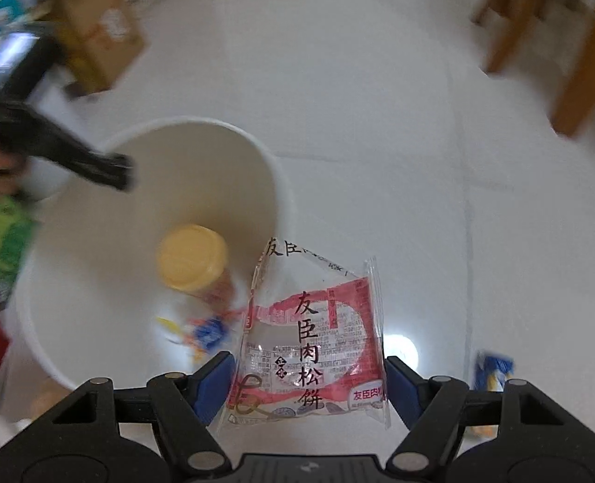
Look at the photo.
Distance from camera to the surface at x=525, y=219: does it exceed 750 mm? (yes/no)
no
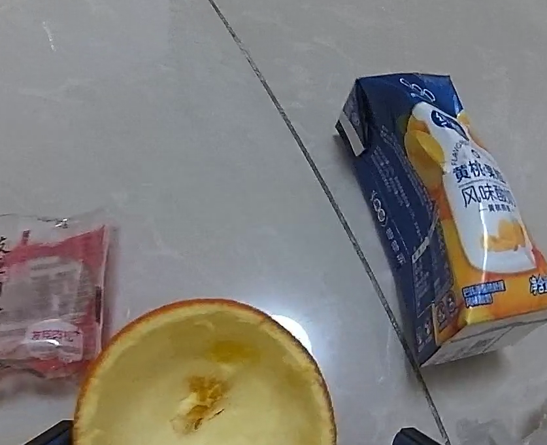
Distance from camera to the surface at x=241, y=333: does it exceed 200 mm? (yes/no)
no
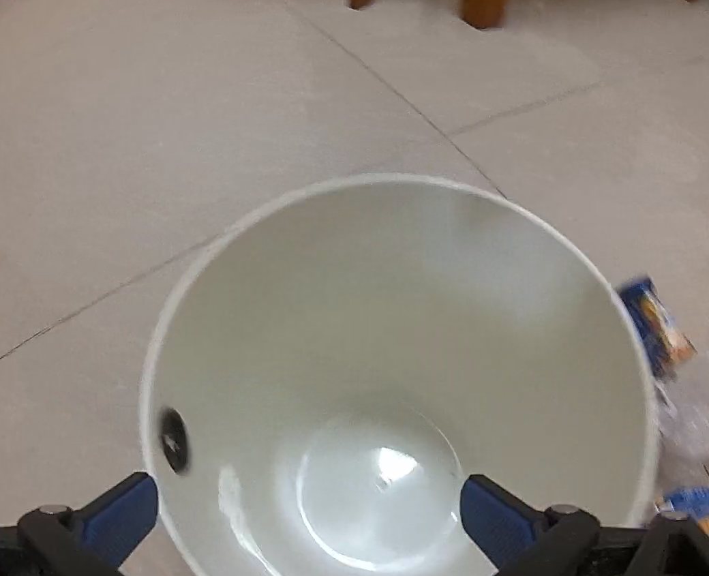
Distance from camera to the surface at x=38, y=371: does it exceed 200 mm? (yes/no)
yes
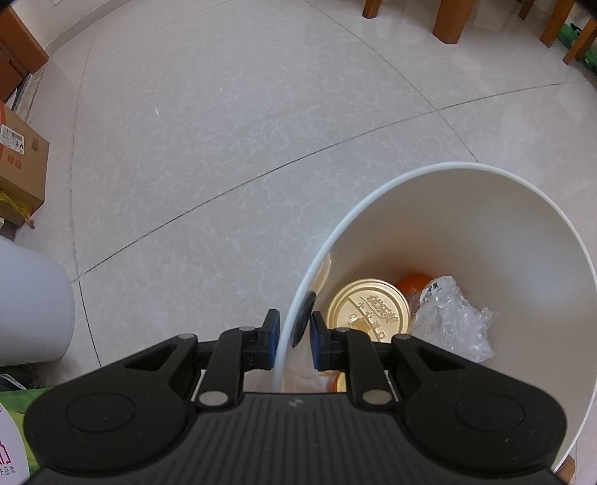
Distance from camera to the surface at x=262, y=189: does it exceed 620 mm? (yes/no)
no
